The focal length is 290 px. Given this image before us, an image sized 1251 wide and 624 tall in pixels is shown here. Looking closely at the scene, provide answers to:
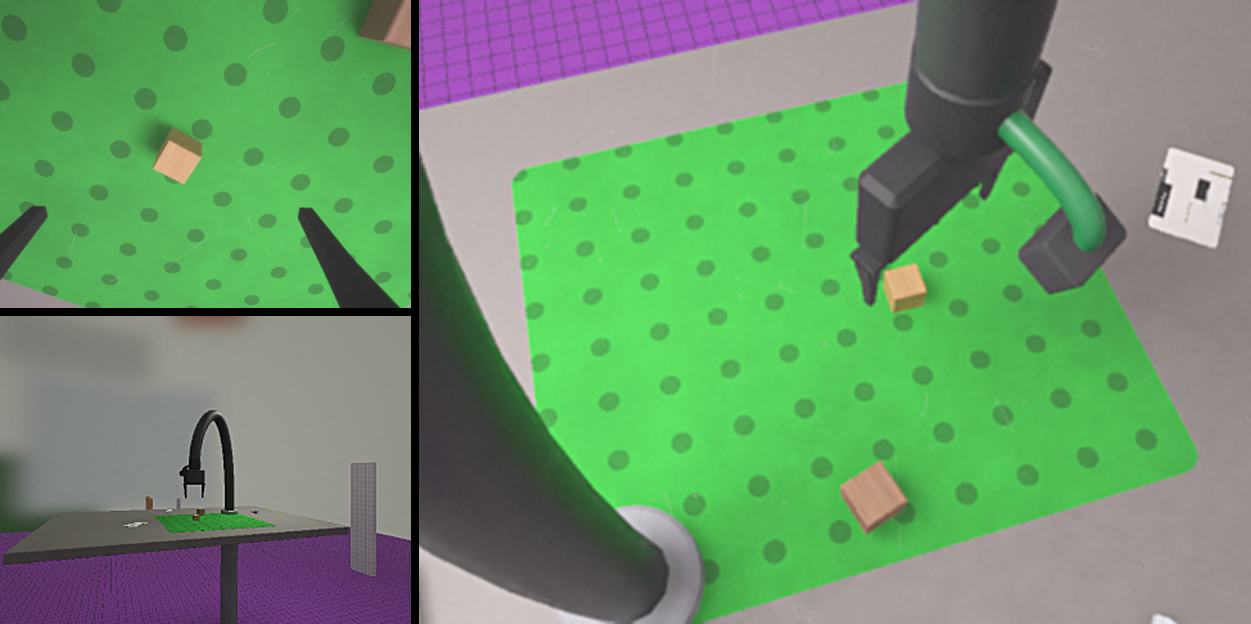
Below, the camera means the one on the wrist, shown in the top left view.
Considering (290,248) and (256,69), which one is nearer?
(256,69)

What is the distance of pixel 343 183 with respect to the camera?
0.748 ft

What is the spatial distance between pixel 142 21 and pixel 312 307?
0.988ft

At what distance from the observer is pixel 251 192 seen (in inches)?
9.13

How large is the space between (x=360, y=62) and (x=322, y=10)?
0.138 feet

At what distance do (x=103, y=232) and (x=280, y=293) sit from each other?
0.590 ft

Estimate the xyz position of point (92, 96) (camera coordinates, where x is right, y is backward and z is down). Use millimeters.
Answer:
(-77, -198, -39)

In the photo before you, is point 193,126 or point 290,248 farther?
point 290,248

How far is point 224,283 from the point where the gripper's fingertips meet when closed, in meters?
0.19

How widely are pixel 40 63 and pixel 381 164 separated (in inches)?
9.89

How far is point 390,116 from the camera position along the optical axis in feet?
0.67

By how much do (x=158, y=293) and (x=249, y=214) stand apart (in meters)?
0.13

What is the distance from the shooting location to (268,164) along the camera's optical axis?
8.69 inches

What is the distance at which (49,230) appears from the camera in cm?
25.0

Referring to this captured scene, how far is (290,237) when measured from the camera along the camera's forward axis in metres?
0.25

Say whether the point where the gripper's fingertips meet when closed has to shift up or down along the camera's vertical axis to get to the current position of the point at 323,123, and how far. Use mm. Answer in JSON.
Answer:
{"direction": "up", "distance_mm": 46}

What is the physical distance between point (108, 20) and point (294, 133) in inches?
5.62

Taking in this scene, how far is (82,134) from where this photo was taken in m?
0.21

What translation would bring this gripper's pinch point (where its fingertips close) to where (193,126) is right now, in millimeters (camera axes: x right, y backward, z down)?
(4, -87, -43)

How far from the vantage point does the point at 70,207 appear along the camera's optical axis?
0.24m

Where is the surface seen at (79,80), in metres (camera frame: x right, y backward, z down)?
(-0.084, -0.193, -0.049)

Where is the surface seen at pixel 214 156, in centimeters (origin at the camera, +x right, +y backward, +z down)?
(0.7, -21.8, 0.2)

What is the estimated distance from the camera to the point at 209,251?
260 mm

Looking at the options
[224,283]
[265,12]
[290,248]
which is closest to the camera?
[265,12]

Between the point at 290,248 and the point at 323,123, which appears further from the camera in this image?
the point at 290,248

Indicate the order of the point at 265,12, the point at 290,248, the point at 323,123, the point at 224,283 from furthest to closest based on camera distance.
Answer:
1. the point at 224,283
2. the point at 290,248
3. the point at 323,123
4. the point at 265,12
